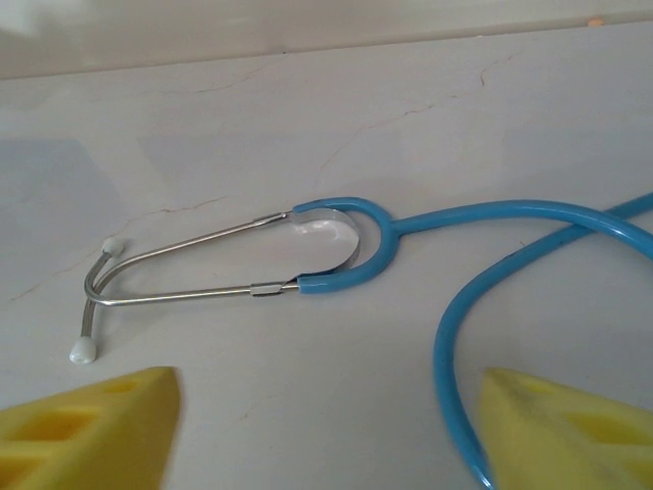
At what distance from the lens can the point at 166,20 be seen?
45.9cm

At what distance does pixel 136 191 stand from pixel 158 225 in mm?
52

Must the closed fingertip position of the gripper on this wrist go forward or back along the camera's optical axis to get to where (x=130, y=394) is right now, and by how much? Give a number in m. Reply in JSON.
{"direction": "back", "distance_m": 0.018}

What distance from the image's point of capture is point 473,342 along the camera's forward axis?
173mm

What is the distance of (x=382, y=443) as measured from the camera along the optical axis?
0.508 feet

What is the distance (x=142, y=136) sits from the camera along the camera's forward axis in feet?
1.179

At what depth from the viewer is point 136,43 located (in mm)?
491

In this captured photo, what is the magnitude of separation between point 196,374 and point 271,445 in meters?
0.053

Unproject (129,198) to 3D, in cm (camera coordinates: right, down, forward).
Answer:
(-14.7, -3.5, 29.9)

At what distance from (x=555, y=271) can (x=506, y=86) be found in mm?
172

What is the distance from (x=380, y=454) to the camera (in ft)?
0.500

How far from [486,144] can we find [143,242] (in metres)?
0.232

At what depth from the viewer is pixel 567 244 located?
7.68 inches

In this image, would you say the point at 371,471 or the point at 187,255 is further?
the point at 187,255

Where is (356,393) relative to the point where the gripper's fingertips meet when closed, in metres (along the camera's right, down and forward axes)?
(0.012, 0.029, 0.076)

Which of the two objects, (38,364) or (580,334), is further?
(38,364)

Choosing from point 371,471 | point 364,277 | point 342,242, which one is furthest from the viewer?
point 342,242

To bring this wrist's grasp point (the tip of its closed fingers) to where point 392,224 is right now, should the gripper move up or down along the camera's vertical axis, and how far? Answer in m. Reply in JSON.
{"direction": "up", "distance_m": 0.045}

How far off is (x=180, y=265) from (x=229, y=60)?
28.6 centimetres

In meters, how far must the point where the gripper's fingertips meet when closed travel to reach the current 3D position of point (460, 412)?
0.083

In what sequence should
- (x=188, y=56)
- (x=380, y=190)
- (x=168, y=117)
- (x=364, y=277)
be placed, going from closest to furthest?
(x=364, y=277) < (x=380, y=190) < (x=168, y=117) < (x=188, y=56)

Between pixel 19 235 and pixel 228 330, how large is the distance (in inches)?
8.20

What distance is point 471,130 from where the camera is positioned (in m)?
0.270

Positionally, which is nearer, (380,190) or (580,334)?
(580,334)

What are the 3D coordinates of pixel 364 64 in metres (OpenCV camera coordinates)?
(0.036, -0.163, 0.361)

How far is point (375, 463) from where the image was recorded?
151 mm

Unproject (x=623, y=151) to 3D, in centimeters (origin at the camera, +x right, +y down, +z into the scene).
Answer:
(17.3, -5.4, 22.9)
